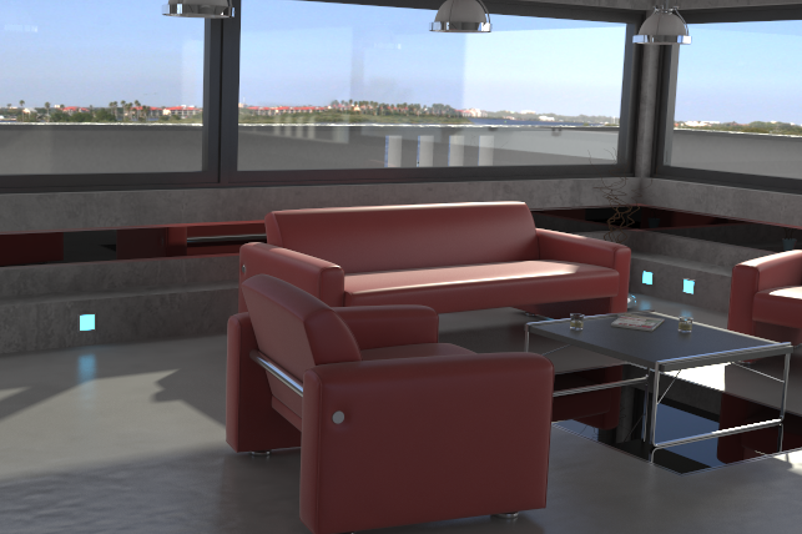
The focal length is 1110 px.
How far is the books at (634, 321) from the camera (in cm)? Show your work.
Edge pixels: (614, 319), (661, 324)
Actual size ≈ 27.0 cm
Size in pixels = √((661 − 614)² + (324 − 319)²) = 47 px
Distance from the camera = focal length × actual size / size in pixels = 1110 × 27.0 / 47 = 637.7 cm
